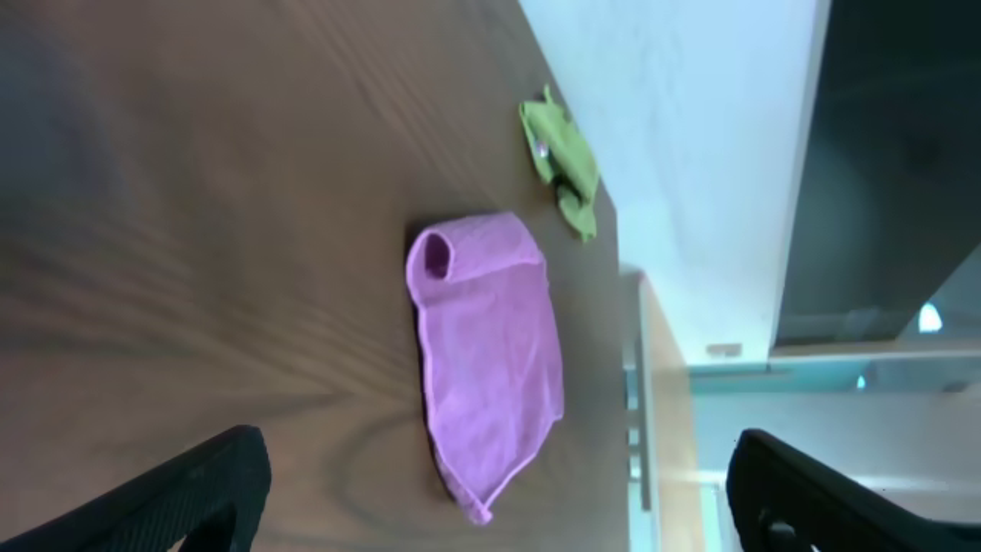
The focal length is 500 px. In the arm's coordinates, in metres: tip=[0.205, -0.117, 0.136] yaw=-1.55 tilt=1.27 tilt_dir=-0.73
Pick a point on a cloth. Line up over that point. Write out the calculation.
Cloth: pixel (475, 267)
Spot straight below the gripper: (45, 442)
Error right in the picture ≈ 0.225 m
Error up in the picture ≈ 0.126 m
Picture right, in the arm's axes = (cos(yaw), sin(yaw)) = (cos(-1.55), sin(-1.55)) = (0.021, -1.000)
Picture up, in the arm's axes = (-sin(yaw), cos(yaw)) = (1.000, 0.021)
Move = error right × picture right + error up × picture up = 0.225 × (0.021, -1.000) + 0.126 × (1.000, 0.021) = (0.131, -0.222) m
New position = tip + move = (0.205, -0.117) + (0.131, -0.222) = (0.336, -0.339) m
Distance to move = √(0.131² + (-0.222)²) = 0.258 m
Lined up before the move (within 0.02 m)? 0.258 ≥ 0.02, so no
